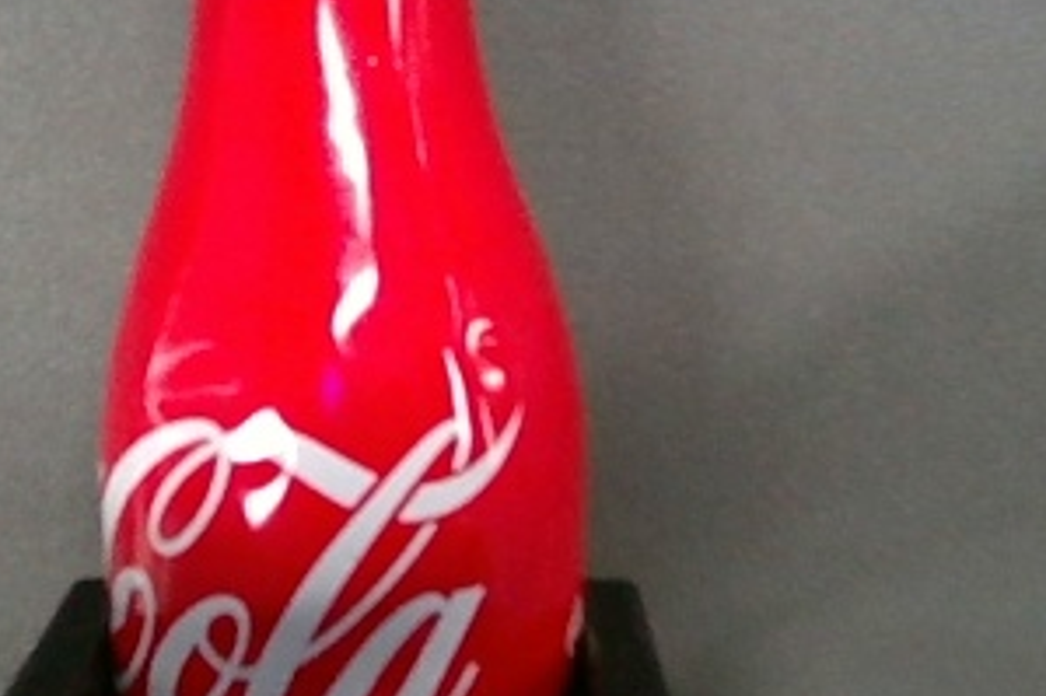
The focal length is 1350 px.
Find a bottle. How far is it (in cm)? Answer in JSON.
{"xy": [348, 417], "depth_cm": 11.8}
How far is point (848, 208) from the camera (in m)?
0.165
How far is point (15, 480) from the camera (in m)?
0.173
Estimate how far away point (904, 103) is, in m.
0.163
